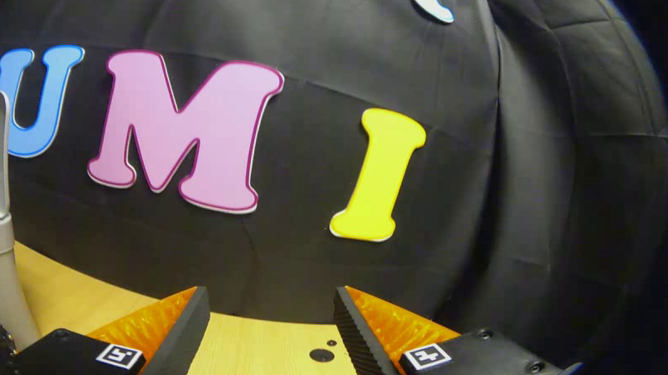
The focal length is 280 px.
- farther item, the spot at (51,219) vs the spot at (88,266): The spot at (88,266)
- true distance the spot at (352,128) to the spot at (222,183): 27 centimeters
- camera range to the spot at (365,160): 52 centimeters
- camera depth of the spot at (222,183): 45 centimeters
